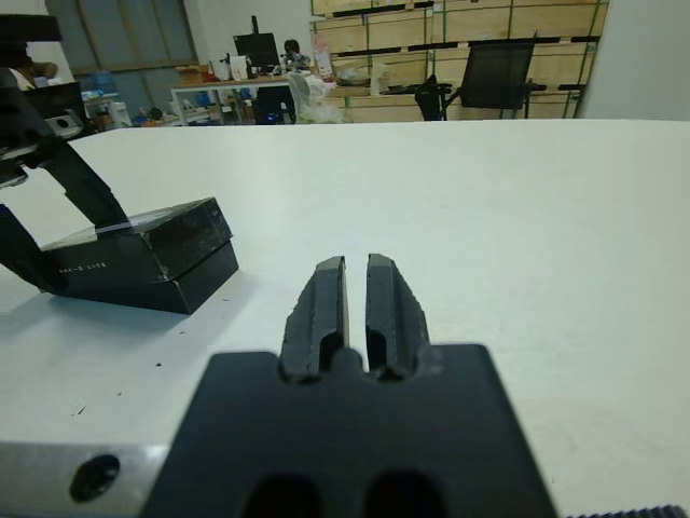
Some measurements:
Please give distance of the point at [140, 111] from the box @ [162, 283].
In the real scene, the point at [140, 111] and the box @ [162, 283] are separated by 5.70 metres, point to point.

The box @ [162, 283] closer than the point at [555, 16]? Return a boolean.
True

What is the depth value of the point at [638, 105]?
Seen from the camera, the point at [638, 105] lies at a depth of 1.90 metres.

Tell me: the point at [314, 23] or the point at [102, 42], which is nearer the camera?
Looking at the point at [314, 23] and the point at [102, 42], the camera sits closer to the point at [314, 23].

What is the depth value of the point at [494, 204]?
Seen from the camera, the point at [494, 204] lies at a depth of 0.27 metres.

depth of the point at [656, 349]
The point at [656, 349] is at a depth of 0.13 metres.

